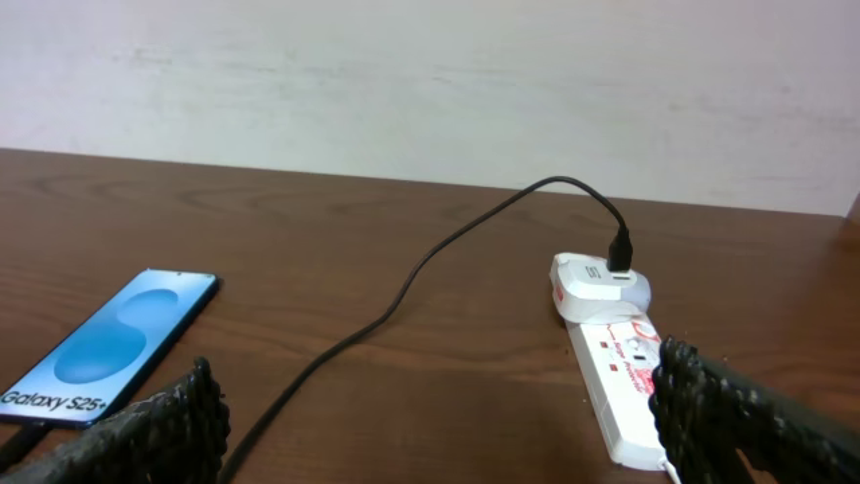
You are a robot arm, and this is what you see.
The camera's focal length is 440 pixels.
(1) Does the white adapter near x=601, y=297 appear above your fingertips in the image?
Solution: Yes.
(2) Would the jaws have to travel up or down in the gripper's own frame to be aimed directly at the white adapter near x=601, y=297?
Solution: Down.
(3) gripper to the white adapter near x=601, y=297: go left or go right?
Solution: Right.
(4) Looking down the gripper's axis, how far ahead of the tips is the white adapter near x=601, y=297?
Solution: 0.209 metres.
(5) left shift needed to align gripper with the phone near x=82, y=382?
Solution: Yes.
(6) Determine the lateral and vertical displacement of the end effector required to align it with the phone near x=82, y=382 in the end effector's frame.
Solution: 0.229 metres left, 0.134 metres down.
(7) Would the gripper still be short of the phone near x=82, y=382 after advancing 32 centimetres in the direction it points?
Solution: No.
